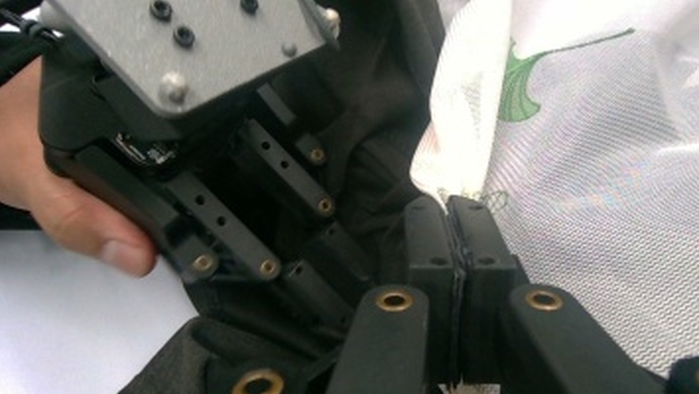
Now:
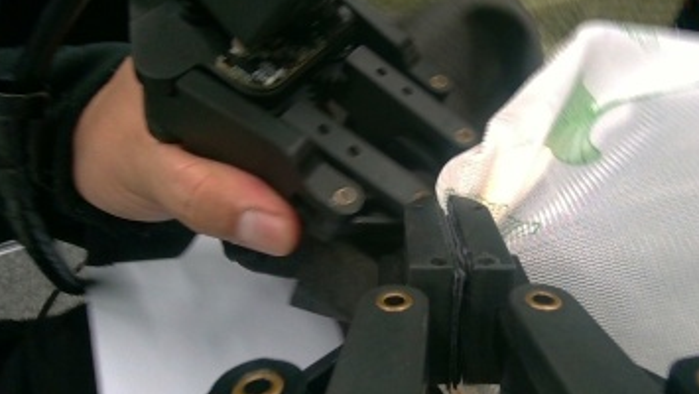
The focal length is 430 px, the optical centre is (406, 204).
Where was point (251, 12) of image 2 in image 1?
moved
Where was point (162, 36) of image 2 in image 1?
moved
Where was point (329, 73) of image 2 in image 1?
moved
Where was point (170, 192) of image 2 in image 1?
moved
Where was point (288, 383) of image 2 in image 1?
on the gripper
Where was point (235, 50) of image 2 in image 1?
moved
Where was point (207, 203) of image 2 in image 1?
moved
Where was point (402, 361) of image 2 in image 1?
on the gripper
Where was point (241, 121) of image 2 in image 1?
moved
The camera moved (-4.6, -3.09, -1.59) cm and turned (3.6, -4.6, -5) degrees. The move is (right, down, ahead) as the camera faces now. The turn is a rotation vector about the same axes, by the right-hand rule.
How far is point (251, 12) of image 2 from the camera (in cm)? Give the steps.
Same point in image 1: it moved, so can't triangulate
Depth ~ 10.0 cm
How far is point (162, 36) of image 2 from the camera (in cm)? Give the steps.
Same point in image 1: it moved, so can't triangulate
Depth ~ 10.9 cm
